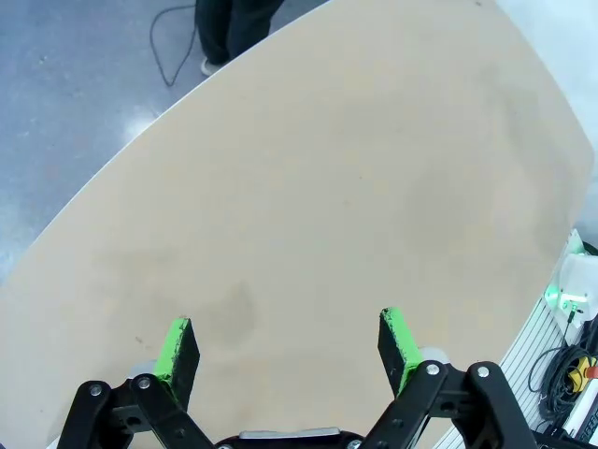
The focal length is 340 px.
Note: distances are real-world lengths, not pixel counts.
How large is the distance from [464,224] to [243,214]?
1.002 ft

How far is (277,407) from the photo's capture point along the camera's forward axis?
37.0 cm

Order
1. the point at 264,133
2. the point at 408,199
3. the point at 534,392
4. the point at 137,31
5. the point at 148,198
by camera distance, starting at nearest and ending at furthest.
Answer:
1. the point at 148,198
2. the point at 264,133
3. the point at 408,199
4. the point at 534,392
5. the point at 137,31

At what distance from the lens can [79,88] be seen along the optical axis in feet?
3.68

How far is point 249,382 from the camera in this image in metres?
0.36

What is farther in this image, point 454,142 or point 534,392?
point 534,392

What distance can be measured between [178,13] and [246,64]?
51.21 inches

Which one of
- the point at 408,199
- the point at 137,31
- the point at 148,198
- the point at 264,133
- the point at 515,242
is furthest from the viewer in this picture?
the point at 137,31

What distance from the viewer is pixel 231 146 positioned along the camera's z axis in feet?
1.19

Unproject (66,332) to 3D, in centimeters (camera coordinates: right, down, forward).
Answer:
(-27.7, 10.6, 31.3)

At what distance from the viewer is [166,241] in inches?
13.61

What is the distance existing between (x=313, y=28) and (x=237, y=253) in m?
0.31

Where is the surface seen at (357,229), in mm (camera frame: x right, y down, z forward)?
(62, -13, 401)

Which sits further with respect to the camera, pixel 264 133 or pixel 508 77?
pixel 508 77

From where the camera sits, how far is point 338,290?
393 millimetres

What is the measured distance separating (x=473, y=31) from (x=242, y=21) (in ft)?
2.35

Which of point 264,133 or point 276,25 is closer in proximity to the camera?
point 264,133

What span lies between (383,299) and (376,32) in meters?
0.37

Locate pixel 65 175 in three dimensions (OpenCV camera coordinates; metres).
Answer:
(-0.971, -0.265, 1.110)

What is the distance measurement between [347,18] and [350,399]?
0.52 metres

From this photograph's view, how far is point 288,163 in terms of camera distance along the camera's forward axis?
1.249 feet

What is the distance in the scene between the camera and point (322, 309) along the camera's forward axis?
0.39 m

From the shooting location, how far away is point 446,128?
0.44 meters
